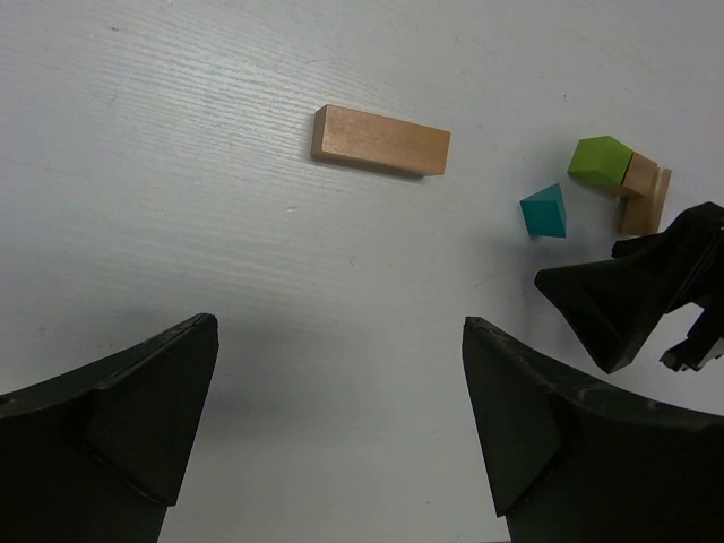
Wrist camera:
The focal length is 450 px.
Input: Horizontal direction for moving the teal block @ (544, 210) to the long tan block @ (381, 140)? (left/right)
Output: left
Input: Is the teal block @ (544, 210) less than 1.3 cm in width?
Output: no
Input: Would the long tan block @ (381, 140) be narrow enough to fit between fingers spread 7 cm apart?
Output: yes
